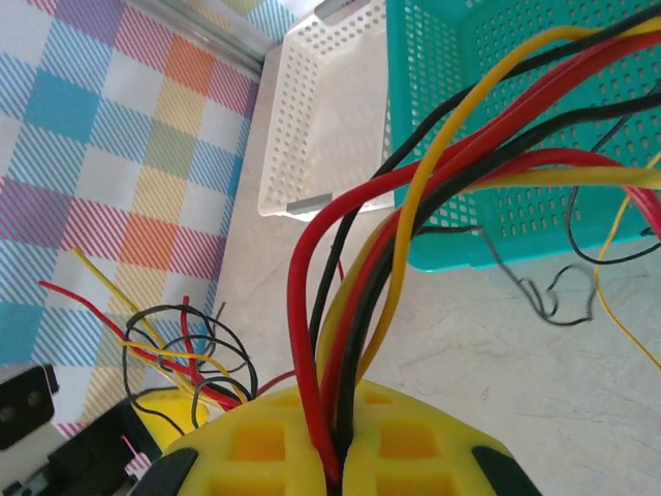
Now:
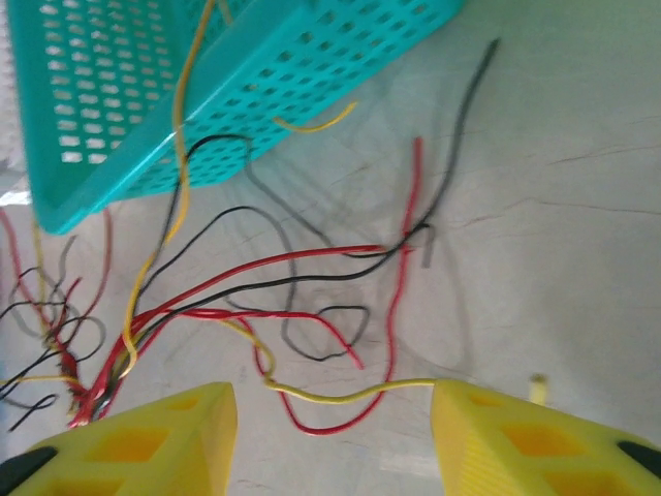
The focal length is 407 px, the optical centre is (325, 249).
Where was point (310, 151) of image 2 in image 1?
[591, 251]
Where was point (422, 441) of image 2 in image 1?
out of view
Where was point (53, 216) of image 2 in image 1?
[425, 260]
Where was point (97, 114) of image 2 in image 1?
hidden
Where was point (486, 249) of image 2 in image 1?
out of view
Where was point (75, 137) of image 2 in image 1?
hidden
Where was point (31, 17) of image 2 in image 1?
[408, 118]
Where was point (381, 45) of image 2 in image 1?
out of view
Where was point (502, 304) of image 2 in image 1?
out of view
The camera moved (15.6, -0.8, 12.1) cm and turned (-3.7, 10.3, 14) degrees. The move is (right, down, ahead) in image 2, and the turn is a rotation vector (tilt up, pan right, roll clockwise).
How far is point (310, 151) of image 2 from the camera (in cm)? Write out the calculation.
Match in image 1: (591, 251)
Lens distortion: small
Without the rotation = (591, 251) rotated by (3.7, -10.3, -14) degrees = (489, 175)
Parallax in x = 489 - 310 = 179 px
Pixels from centre = 489 - 325 = 164 px
Depth = (focal length * move right - pixels from centre * move ahead) / parallax = (407 * 15.6 - 164 * 12.1) / 179 = (6349.2 - 1984.4) / 179 = 4364.8 / 179 = 24.4 cm
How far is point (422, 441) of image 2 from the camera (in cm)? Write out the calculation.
Match in image 1: out of view, so can't triangulate
Depth ~ 19.5 cm
